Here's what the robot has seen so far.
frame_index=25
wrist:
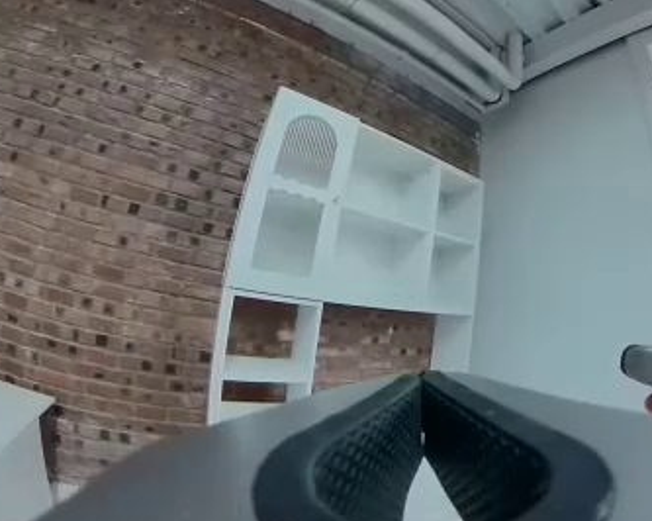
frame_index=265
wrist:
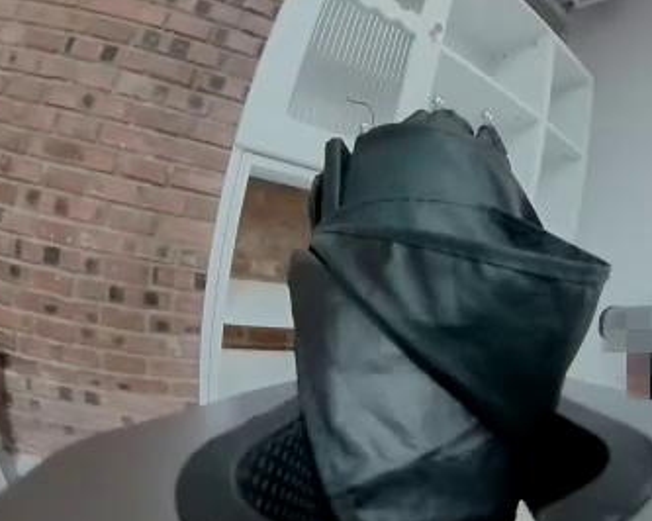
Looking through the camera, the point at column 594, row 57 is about 31 inches away.
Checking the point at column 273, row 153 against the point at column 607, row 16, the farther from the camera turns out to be the point at column 607, row 16.
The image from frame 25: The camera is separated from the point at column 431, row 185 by 44 inches.
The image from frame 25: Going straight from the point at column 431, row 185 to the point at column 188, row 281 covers 39 inches.
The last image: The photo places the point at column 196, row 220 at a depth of 27 inches.
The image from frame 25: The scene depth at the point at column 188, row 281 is 43 inches.
